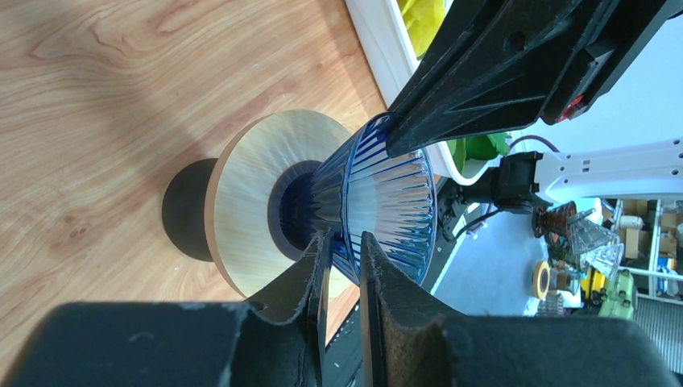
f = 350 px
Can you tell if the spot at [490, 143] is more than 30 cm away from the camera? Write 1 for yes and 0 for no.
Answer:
1
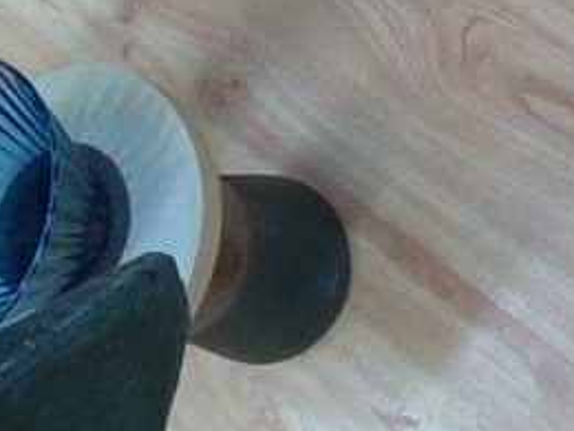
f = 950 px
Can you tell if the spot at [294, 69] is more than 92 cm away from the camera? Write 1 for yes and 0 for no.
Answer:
0
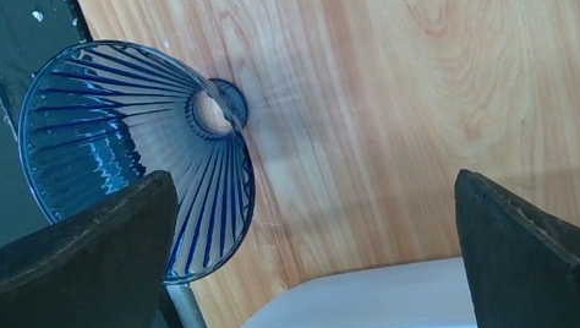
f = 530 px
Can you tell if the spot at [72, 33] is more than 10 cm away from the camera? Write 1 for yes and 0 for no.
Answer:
1
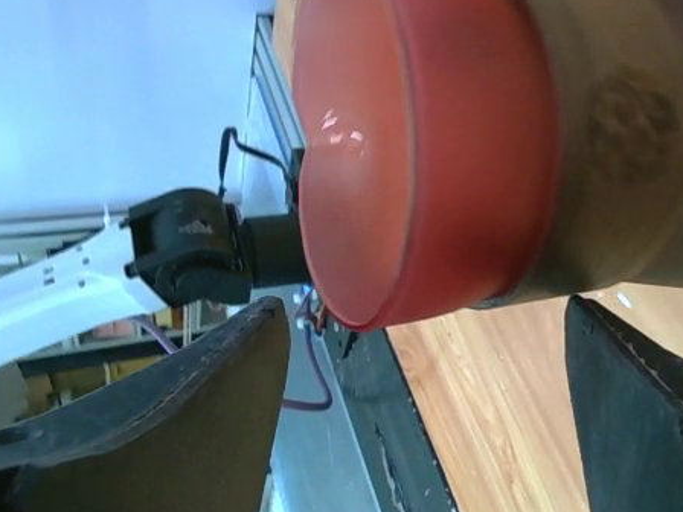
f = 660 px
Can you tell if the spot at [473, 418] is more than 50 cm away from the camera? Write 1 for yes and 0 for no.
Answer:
0
